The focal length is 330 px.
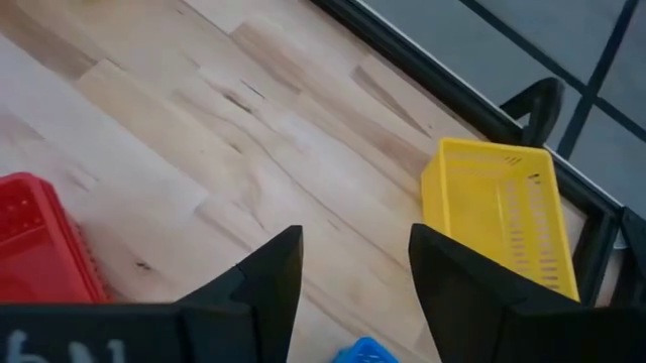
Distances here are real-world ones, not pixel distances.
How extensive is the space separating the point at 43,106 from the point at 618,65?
7.637ft

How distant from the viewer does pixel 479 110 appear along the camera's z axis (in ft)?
1.157

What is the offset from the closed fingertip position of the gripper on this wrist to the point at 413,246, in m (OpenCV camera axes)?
(0.015, 0.001, -0.010)

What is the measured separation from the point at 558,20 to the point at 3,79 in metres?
2.205

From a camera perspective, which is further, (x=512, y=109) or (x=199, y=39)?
(x=512, y=109)

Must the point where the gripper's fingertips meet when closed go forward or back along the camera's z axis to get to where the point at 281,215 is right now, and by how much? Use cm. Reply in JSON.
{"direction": "forward", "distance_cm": 17.5}

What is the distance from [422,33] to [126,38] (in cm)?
145.2

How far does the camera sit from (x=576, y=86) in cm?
159.0

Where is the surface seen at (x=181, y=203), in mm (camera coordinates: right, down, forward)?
(-120, 17, 268)

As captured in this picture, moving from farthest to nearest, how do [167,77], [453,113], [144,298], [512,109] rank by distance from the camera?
1. [512,109]
2. [453,113]
3. [167,77]
4. [144,298]

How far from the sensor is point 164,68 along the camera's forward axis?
29.7 centimetres

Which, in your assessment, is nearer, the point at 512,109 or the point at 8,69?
the point at 8,69

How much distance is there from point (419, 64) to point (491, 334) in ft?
1.100

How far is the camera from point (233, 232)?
27.1 cm

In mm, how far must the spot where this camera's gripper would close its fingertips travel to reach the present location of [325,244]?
181

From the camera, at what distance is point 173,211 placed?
26.5 cm

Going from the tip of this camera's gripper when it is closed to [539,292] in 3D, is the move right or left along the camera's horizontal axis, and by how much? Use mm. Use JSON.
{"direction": "right", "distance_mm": 29}

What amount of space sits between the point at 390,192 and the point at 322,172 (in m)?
0.068

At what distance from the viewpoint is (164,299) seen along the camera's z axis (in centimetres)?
24.6

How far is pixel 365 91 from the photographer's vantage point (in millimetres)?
341

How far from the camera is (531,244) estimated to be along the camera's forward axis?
0.299 metres

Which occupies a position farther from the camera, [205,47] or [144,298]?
[205,47]

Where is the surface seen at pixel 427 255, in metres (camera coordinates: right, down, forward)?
(0.027, 0.020, 0.088)

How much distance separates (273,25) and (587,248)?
1.298ft

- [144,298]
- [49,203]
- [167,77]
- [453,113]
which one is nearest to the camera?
[49,203]

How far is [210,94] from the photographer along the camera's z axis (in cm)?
30.0

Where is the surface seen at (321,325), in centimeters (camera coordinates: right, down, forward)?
(-0.5, 11.6, 26.6)
